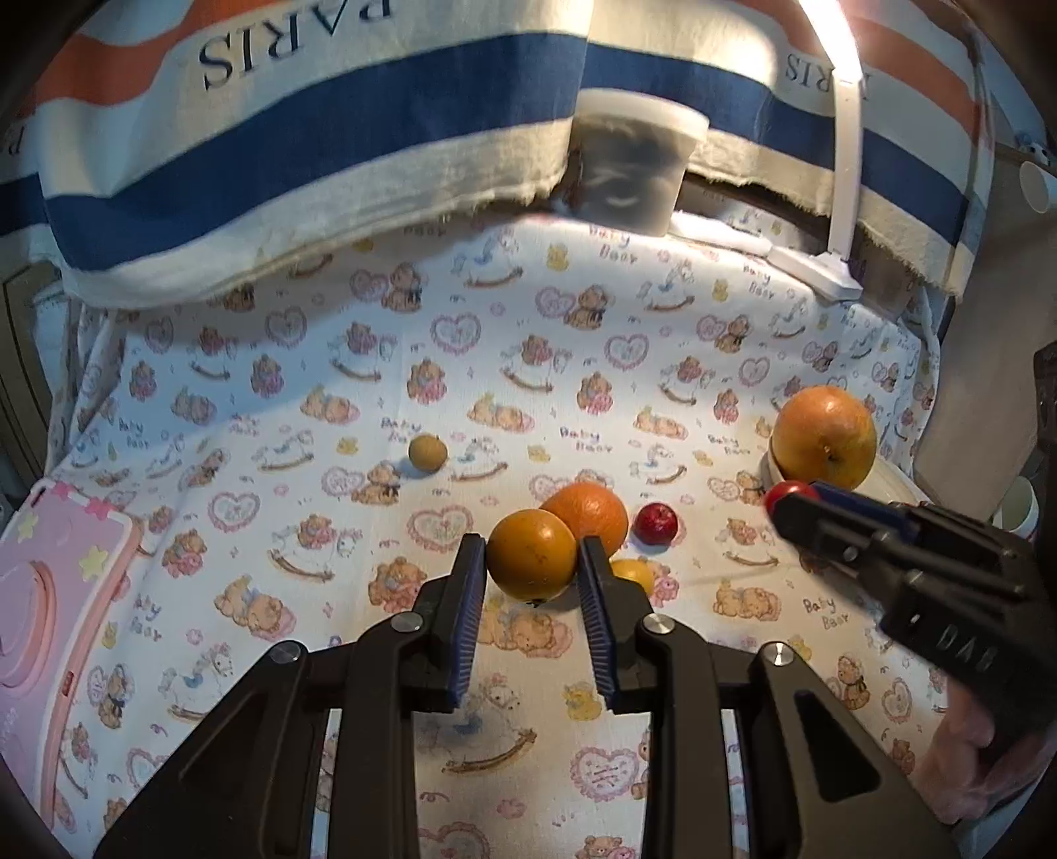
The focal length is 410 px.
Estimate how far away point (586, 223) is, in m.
0.257
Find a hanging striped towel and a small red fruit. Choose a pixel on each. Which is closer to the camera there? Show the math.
Hanging striped towel: pixel (297, 145), depth ≈ 15.4 cm
Small red fruit: pixel (655, 523), depth ≈ 21.8 cm
Comparison: 15.4 < 21.8
Answer: hanging striped towel
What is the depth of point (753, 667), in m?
0.062
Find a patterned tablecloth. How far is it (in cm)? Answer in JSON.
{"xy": [462, 369], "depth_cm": 30.0}
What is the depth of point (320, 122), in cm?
15.1
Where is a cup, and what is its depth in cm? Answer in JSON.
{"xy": [630, 165], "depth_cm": 23.1}
